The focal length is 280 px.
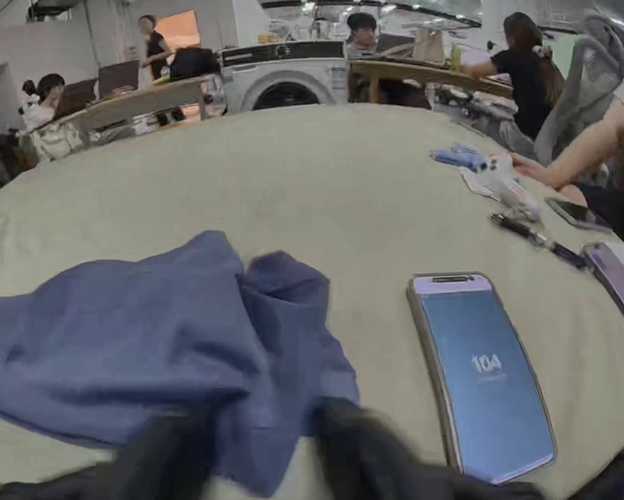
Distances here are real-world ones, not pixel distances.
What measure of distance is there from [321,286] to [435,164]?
13.77 inches

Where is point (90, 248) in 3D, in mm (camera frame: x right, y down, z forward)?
(-260, -9, 256)

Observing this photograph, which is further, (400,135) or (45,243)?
(400,135)

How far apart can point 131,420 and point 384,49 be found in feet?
6.03

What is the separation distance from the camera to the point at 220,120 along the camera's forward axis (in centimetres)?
87.7

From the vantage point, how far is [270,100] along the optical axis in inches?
48.98

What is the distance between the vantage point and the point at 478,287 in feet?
0.64

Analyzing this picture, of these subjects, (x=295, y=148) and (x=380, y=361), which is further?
(x=295, y=148)

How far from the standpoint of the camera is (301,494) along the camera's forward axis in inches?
3.79

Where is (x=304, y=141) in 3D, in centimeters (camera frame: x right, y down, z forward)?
(-1.0, -21.3, 52.1)

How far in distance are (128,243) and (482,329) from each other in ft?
1.12

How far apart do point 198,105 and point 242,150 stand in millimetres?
1023

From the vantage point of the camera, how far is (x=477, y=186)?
35.2 cm

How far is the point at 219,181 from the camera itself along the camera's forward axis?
0.38 meters

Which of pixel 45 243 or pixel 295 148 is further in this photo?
pixel 295 148

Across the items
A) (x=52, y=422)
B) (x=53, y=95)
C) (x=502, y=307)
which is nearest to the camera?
(x=52, y=422)

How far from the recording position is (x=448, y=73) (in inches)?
43.30

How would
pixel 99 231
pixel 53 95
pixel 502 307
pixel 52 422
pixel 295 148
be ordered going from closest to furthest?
pixel 52 422, pixel 502 307, pixel 99 231, pixel 295 148, pixel 53 95

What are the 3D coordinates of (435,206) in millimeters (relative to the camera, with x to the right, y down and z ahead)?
(145, -52, 307)

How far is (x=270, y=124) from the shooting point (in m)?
0.69

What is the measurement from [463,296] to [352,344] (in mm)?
95

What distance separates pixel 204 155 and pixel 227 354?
1.519 feet

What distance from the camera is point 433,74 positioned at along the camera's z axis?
3.647ft
